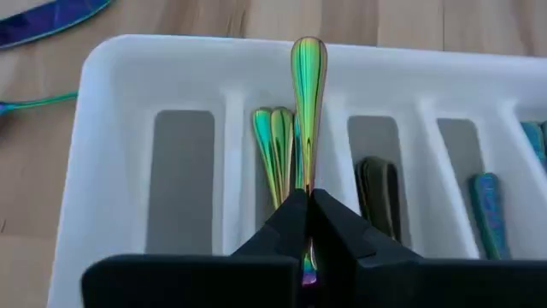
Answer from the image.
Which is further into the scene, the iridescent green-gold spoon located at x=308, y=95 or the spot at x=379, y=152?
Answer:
the spot at x=379, y=152
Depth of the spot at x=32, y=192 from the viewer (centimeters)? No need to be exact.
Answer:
16 centimeters
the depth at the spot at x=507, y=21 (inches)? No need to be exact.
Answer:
10 inches
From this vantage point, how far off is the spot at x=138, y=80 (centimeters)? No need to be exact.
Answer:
14 centimeters
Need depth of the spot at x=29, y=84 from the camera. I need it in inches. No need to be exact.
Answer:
7 inches
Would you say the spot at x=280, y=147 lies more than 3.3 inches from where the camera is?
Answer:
yep
